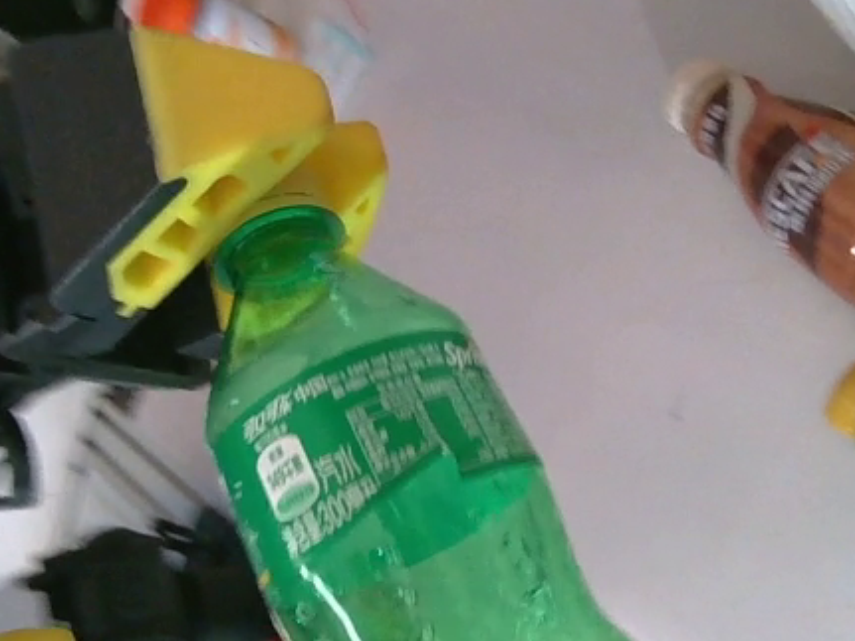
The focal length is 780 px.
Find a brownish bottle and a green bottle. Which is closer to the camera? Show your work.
Brownish bottle: at (852, 213), depth ≈ 27.0 cm
Green bottle: at (427, 572), depth ≈ 12.8 cm
Comparison: 12.8 < 27.0
Answer: green bottle
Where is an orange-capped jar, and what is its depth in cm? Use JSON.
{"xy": [197, 4], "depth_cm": 51.4}
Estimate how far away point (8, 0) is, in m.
0.20
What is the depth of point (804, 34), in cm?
34.7
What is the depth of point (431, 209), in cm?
48.2
